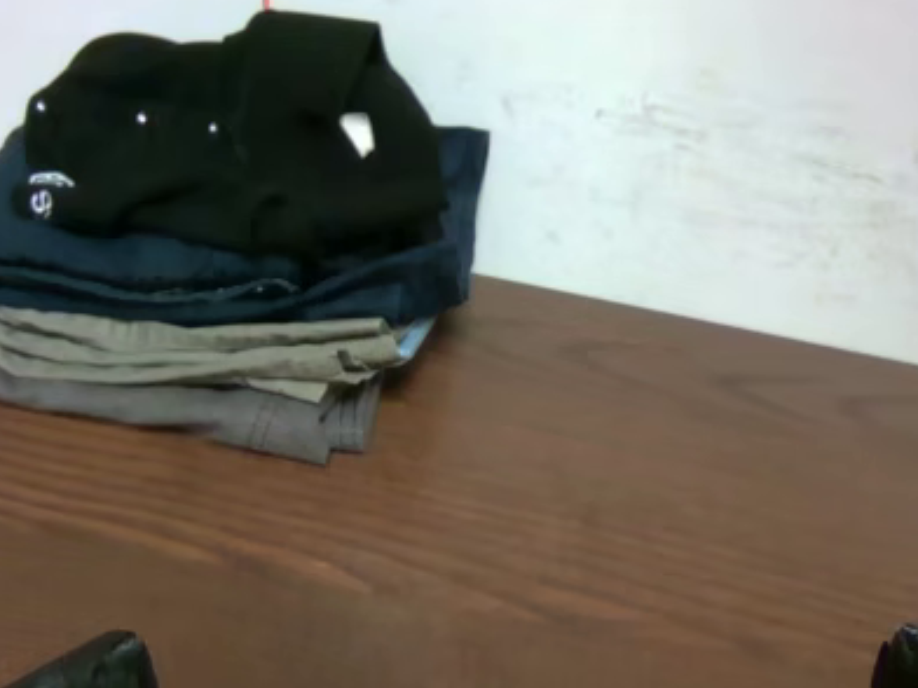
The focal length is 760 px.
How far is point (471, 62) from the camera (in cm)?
52.6
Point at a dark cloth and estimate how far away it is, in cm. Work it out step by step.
Position in the image: (193, 136)
Endpoints: (27, 121), (434, 139)
Span in pixels = √((434 − 27)² + (139 − 121)²) = 407 px
Actual span ≈ 21.9 cm
Depth = focal length × actual span / span in pixels = 760 × 21.9 / 407 = 40.9 cm
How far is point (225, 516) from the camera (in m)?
0.33
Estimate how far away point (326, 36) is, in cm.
44.3
